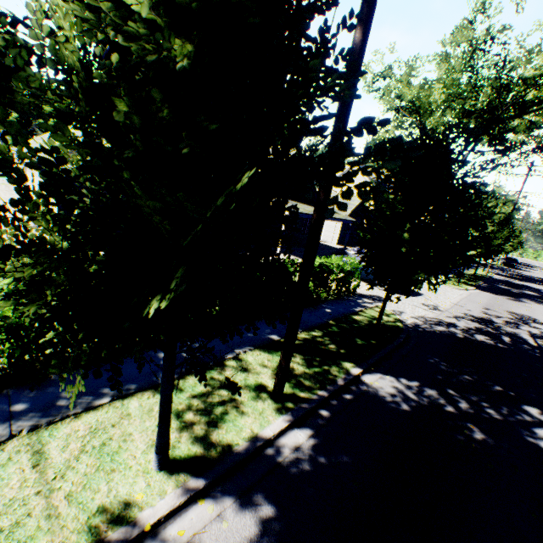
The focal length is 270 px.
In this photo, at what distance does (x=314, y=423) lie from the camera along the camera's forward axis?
5137 mm

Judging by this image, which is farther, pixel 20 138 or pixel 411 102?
pixel 411 102

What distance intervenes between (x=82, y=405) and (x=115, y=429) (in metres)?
0.81

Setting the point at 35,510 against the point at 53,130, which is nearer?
the point at 53,130

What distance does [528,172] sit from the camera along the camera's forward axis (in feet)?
89.8

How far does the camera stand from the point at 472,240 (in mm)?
6848

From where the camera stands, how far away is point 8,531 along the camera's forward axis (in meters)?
2.82

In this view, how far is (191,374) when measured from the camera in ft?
18.4

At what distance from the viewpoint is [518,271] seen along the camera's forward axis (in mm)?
41406

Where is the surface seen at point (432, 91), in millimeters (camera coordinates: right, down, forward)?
(9651, -10822, 16297)

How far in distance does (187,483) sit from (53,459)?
178 cm

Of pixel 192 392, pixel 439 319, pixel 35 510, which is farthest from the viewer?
pixel 439 319

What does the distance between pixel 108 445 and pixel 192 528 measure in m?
1.62

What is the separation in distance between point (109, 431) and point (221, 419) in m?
1.68

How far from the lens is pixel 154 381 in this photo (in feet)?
17.2

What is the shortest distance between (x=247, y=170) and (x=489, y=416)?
7862 mm

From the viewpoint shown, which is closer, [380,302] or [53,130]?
[53,130]

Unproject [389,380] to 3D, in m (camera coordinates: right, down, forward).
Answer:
(3.05, 2.81, 6.99)

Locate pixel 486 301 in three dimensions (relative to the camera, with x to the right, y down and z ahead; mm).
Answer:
(14024, 1964, 17703)

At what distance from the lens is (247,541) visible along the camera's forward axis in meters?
3.21

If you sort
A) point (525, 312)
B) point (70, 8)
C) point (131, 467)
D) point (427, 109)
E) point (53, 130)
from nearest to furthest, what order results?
point (53, 130)
point (70, 8)
point (131, 467)
point (525, 312)
point (427, 109)

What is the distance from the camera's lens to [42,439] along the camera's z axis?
3.79 meters

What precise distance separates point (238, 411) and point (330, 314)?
19.9 feet
